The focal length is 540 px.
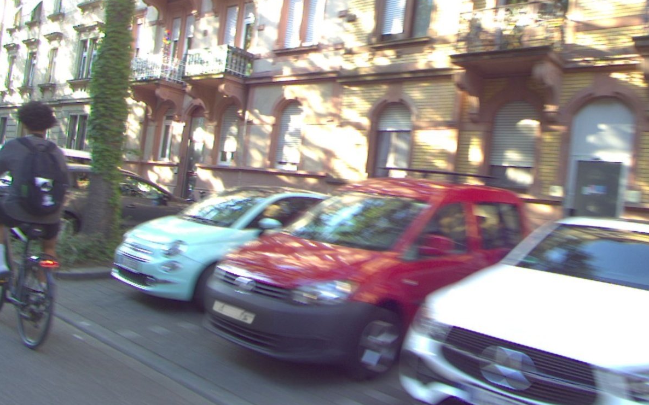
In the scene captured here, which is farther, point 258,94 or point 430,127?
point 258,94

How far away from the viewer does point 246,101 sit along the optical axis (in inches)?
716

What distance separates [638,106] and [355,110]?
7149 millimetres

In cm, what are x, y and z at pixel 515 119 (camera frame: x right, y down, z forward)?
(430, -180, 1173)

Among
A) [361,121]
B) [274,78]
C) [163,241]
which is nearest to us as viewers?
[163,241]

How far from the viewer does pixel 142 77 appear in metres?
20.9

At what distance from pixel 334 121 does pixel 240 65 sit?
4.52 meters

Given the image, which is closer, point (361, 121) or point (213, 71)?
point (361, 121)

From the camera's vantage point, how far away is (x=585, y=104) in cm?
1058

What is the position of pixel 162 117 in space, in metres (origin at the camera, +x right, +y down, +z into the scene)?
(-6.24, -3.19, 22.12)

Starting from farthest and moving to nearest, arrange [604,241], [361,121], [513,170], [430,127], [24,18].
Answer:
[24,18]
[361,121]
[430,127]
[513,170]
[604,241]

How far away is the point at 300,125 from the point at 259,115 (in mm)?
1730

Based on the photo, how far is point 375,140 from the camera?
14.3 meters

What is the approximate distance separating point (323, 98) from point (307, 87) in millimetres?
801

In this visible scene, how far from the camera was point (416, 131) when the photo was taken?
43.1 feet

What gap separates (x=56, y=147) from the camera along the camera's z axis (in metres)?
5.01

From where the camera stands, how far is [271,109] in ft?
56.1

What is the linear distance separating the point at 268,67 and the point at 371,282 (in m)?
13.9

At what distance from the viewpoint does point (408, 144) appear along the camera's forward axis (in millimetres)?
13860

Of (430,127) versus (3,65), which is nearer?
(430,127)

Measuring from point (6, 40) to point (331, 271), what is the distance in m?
36.9

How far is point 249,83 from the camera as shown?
17764 millimetres

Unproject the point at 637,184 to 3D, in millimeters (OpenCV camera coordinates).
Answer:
(5926, -337, 9606)
